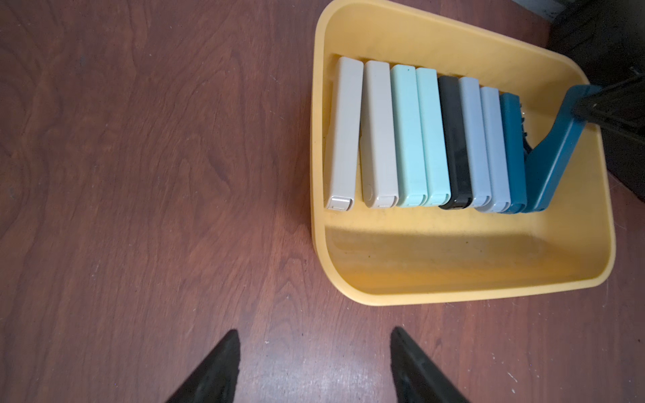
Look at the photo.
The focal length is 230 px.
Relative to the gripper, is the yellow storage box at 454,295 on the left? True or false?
false

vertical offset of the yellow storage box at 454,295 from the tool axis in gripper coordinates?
down: 6.1cm

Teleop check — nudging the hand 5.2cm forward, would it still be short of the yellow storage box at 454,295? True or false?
true

